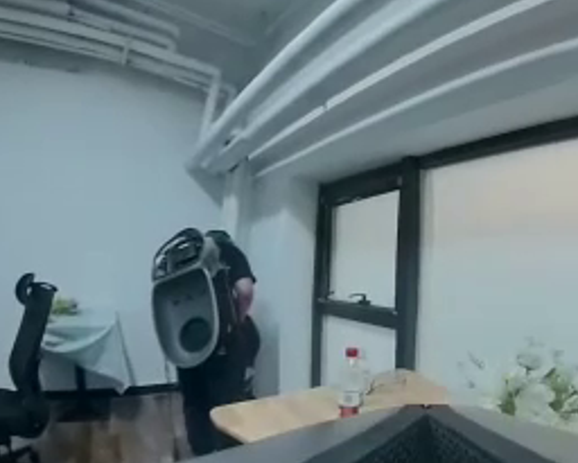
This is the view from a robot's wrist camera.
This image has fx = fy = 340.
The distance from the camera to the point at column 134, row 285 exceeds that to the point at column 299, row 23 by 41 cm.
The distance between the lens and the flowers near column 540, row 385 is 32 cm.
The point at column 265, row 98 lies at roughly 166 cm from the camera.
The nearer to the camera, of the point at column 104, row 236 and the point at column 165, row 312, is the point at column 165, row 312.
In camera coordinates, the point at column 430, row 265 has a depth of 156 cm.
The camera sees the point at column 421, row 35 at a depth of 101 cm.
